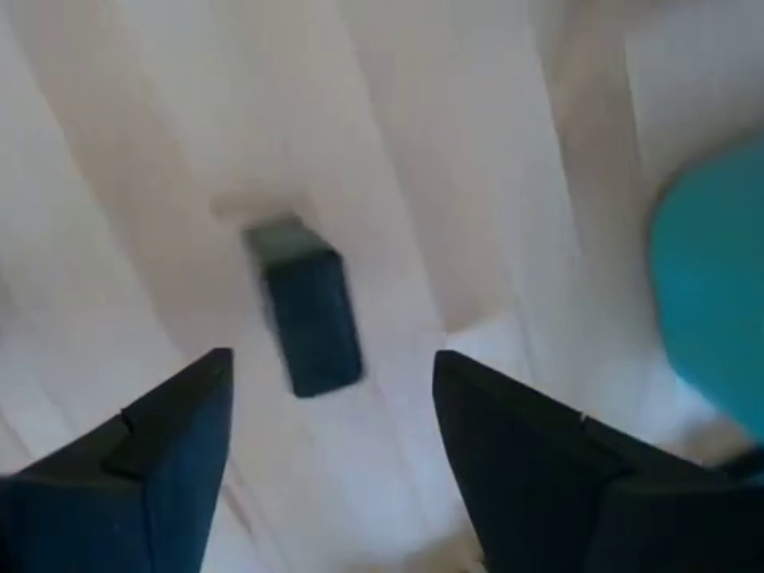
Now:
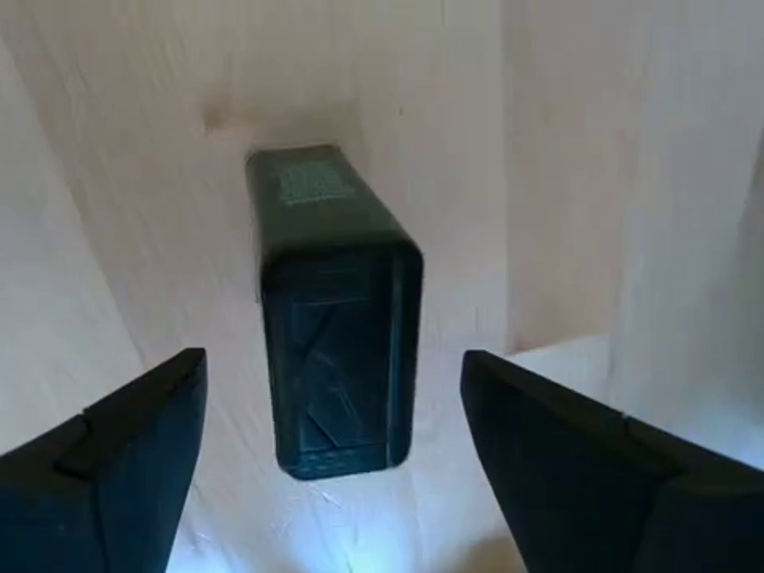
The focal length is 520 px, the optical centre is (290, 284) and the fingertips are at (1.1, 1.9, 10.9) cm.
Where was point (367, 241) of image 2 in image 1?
[312, 254]
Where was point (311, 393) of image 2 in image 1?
[298, 348]
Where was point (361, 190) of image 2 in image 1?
[310, 233]
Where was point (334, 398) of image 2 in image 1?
[312, 350]
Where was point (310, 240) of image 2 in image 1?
[284, 258]
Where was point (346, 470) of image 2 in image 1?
[329, 387]
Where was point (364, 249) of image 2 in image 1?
[311, 259]
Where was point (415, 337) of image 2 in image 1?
[350, 302]
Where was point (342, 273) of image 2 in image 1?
[303, 272]
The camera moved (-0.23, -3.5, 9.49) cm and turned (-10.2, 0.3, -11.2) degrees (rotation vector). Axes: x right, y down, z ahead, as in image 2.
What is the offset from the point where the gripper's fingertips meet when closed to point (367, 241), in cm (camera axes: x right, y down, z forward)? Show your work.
Match in image 1: (312, 254)
Lens distortion: small
Corrected for the turn = (312, 254) rotated by (10.2, -0.3, 11.2) degrees = (325, 165)
Shift in y = 165 - 241 = -76 px
Pixels from centre = 165 - 284 = -119 px
Depth = (focal length * move down - pixels from centre * move ahead) / shift = (520 * (-3.5) - (-119) * 9.49) / (-76) = (-1820 - (-1129.31)) / (-76) = -690.69 / (-76) = 9.1 cm
Right of the camera = (x - centre x) * depth / focal length = (367 - 290) * 9.1 / 520 = 1.3 cm
Down from the camera = (y - centre y) * depth / focal length = (241 - 284) * 9.1 / 520 = -0.8 cm
Offset = (right, down, depth) - fingertips = (1.3, -0.8, 9.1) - (1.1, 1.9, 10.9) = (0.2, -2.7, -1.8) cm
If I closed now, would that point be between the fingertips? no
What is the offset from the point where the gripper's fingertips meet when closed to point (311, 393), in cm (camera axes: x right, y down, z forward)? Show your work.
Match in image 1: (298, 348)
Lens distortion: small
Corrected for the turn = (298, 348) rotated by (10.2, -0.3, 11.2) degrees = (292, 256)
Shift in y = 256 - 393 = -137 px
Pixels from centre = 256 - 284 = -28 px
Depth = (focal length * move down - pixels from centre * move ahead) / shift = (520 * (-3.5) - (-28) * 9.49) / (-137) = (-1820 - (-265.72)) / (-137) = -1554.28 / (-137) = 11.3 cm
Right of the camera = (x - centre x) * depth / focal length = (311 - 290) * 11.3 / 520 = 0.5 cm
Down from the camera = (y - centre y) * depth / focal length = (393 - 284) * 11.3 / 520 = 2.4 cm
Offset = (right, down, depth) - fingertips = (0.5, 2.4, 11.3) - (1.1, 1.9, 10.9) = (-0.6, 0.5, 0.4) cm
If I closed now, would that point be between the fingertips? yes
